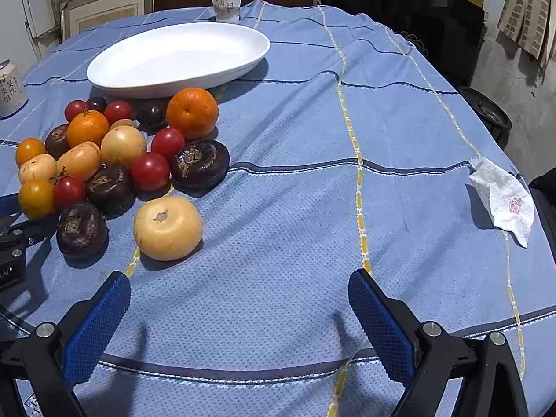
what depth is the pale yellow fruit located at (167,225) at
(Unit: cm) 15.4 centimeters
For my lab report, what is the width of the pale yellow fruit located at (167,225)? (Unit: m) 0.042 meters
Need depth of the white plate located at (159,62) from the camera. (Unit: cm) 36.2 centimeters
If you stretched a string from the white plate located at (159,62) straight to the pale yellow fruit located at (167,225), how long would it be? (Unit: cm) 31.4 centimeters
